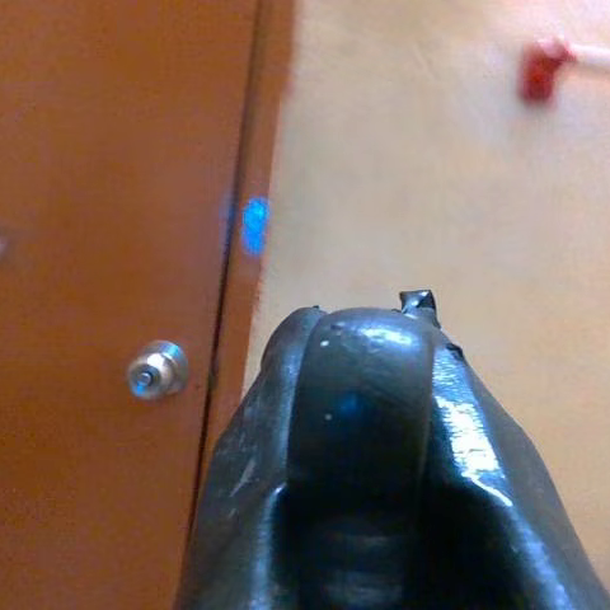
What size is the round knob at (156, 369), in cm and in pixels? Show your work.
Actual size: about 6.9 cm
Edges: (128, 380), (185, 358)
Size in the image = sqrt((185 - 128)^2 + (380 - 358)^2) = 61 px
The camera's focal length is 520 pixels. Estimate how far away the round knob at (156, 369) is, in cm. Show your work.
Distance from the camera = focal length * actual size / size in the image = 520 * 6.9 / 61 = 58.8 cm
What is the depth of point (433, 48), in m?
0.591
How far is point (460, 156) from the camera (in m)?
0.597
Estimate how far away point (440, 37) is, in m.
0.590
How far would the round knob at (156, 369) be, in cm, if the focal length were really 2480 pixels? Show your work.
Distance from the camera = focal length * actual size / size in the image = 2480 * 6.9 / 61 = 280.5 cm
